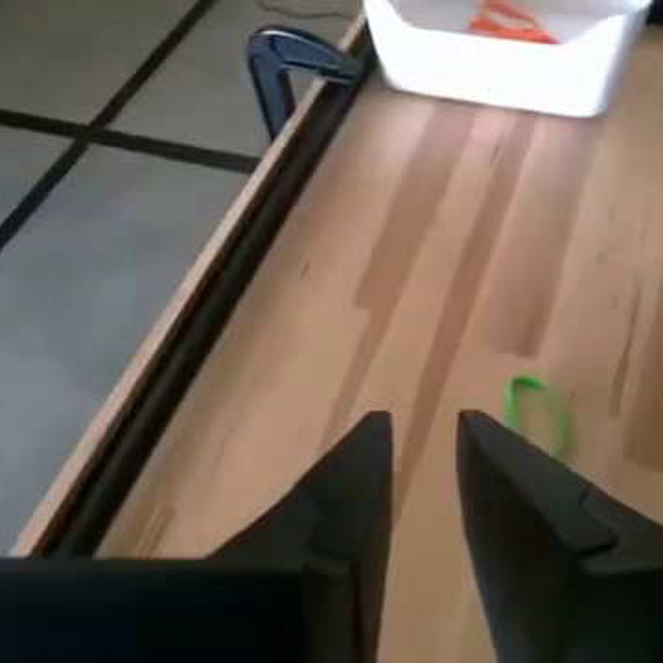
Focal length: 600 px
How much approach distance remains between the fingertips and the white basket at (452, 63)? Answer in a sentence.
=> Ignoring sideways offset, the white basket is ahead of the fingertips along the gripper's pointing direction by 36.8cm.
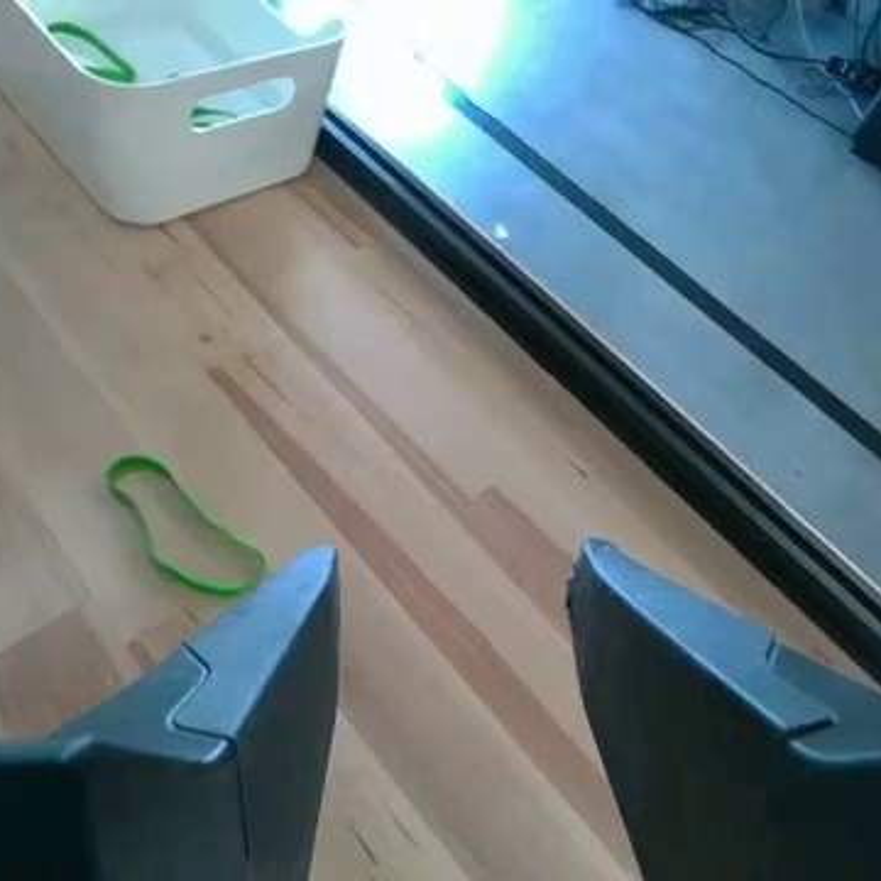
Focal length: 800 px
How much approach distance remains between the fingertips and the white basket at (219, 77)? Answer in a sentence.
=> Ignoring sideways offset, the white basket is ahead of the fingertips along the gripper's pointing direction by 28.3cm.
